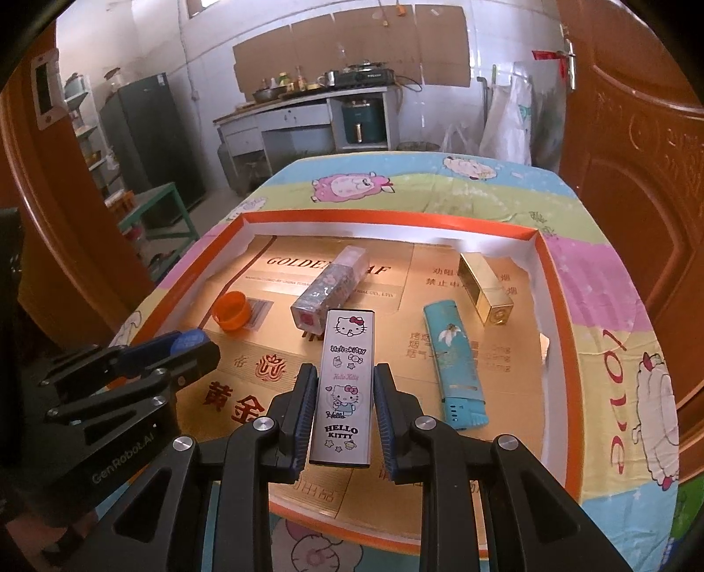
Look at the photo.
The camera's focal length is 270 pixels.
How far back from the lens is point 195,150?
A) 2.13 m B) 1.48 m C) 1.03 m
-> A)
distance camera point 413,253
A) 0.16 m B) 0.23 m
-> B)
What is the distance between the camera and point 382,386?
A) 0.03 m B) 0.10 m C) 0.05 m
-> B)
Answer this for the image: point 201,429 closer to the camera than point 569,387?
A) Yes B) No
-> B)
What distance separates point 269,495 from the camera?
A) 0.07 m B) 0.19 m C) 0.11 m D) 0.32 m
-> C)
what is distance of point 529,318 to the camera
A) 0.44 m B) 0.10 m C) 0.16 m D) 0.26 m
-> C)
